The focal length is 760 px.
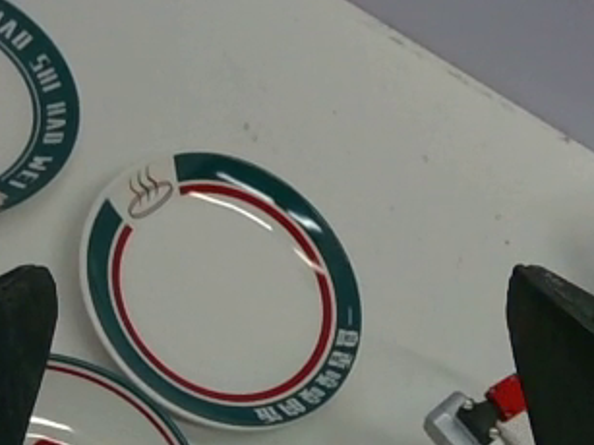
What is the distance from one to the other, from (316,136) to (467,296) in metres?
0.18

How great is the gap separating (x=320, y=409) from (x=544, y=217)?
346 mm

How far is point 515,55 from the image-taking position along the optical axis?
761 mm

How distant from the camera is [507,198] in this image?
0.71 meters

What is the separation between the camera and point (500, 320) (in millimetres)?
620

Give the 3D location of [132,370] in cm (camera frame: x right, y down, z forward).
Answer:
(-9.1, 8.2, 42.5)

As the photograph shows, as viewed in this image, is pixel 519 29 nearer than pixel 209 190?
No

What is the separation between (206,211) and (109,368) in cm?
13.5

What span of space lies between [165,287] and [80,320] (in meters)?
0.06

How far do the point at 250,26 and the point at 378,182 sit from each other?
0.582 ft

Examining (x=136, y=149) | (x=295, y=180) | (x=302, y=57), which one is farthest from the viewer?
(x=302, y=57)

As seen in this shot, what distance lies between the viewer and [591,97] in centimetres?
78.3

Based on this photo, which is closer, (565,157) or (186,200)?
(186,200)

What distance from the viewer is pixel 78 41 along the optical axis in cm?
55.3

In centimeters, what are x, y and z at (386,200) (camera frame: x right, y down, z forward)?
(7.4, -1.9, 62.8)

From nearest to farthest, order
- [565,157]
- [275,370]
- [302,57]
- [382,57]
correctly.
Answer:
[275,370]
[302,57]
[382,57]
[565,157]

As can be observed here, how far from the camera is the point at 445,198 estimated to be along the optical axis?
666 mm

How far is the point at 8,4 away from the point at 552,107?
553mm

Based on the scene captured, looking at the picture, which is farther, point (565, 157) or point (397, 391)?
point (565, 157)

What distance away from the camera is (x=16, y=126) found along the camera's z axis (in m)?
0.48

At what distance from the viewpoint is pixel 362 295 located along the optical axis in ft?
1.84

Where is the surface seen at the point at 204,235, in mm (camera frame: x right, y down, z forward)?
(-62, 8, 513)

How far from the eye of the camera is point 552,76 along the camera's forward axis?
2.536 feet
